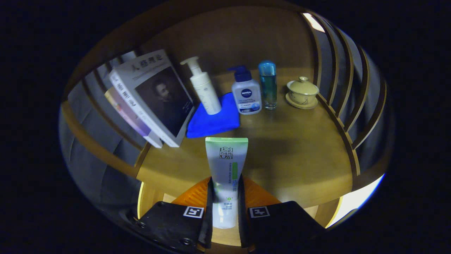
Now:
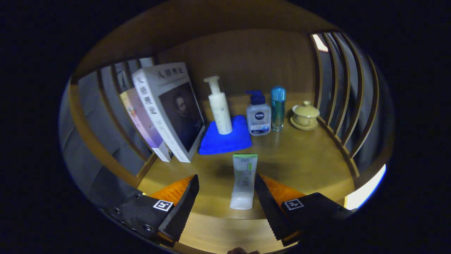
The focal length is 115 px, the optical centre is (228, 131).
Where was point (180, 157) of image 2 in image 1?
[168, 142]
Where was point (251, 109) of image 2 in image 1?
[236, 86]
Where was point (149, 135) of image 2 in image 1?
[137, 126]
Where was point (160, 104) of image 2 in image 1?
[137, 96]
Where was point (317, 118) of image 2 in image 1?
[317, 95]
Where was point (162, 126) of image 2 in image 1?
[144, 115]
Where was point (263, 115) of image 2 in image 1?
[250, 92]
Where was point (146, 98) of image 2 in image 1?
[124, 93]
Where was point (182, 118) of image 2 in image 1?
[166, 103]
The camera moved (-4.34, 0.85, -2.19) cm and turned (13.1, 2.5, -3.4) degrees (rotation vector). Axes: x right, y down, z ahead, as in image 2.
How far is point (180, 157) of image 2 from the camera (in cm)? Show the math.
In image 1: (168, 142)
Lens distortion: too large to triangulate
Depth ≈ 26.9 cm
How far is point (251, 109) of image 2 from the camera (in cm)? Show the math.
In image 1: (236, 86)
Lens distortion: too large to triangulate
Depth ≈ 26.6 cm
